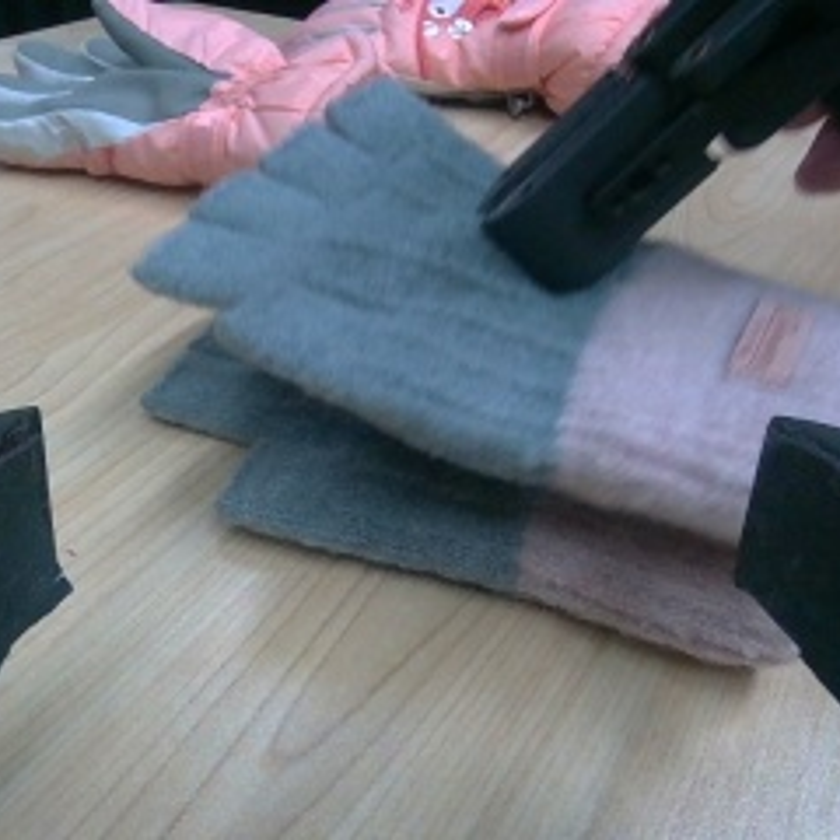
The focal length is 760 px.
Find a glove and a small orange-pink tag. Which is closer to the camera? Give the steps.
Glove: at (337, 491), depth ≈ 17.0 cm
Small orange-pink tag: at (771, 341), depth ≈ 14.3 cm
Comparison: 14.3 < 17.0
Answer: small orange-pink tag
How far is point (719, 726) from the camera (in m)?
0.133
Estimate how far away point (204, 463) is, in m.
0.187
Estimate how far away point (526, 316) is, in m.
0.151
